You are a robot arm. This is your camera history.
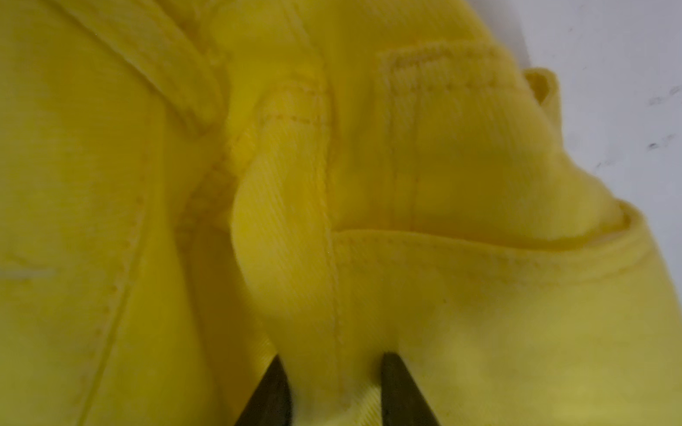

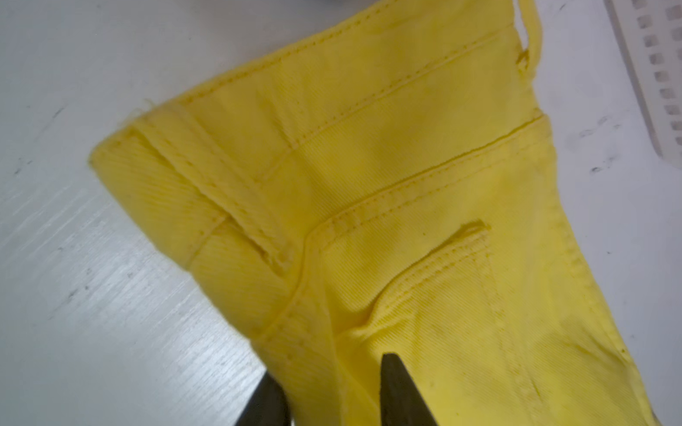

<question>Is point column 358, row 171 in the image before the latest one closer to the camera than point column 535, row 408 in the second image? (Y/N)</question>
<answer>Y</answer>
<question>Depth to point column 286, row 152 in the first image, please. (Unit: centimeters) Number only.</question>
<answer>8.1</answer>
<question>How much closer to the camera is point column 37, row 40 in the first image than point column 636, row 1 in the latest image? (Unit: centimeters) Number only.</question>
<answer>10.5</answer>
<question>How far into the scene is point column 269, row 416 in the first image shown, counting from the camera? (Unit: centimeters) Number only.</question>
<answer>6.9</answer>
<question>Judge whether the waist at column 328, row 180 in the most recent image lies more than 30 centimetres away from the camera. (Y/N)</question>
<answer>N</answer>
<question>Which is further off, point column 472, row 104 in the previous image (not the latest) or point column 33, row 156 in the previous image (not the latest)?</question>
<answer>point column 472, row 104 in the previous image (not the latest)</answer>
